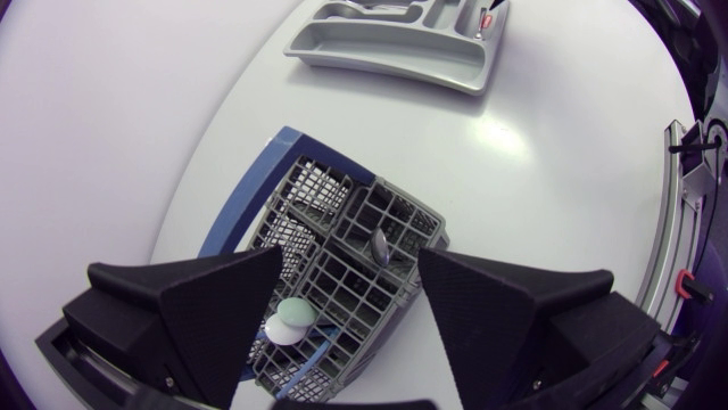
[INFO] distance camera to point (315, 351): 163 millimetres
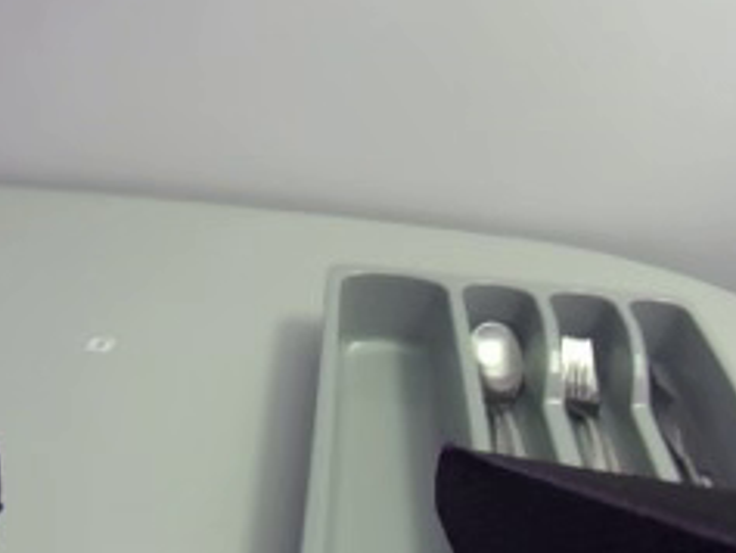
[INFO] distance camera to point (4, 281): 536 millimetres
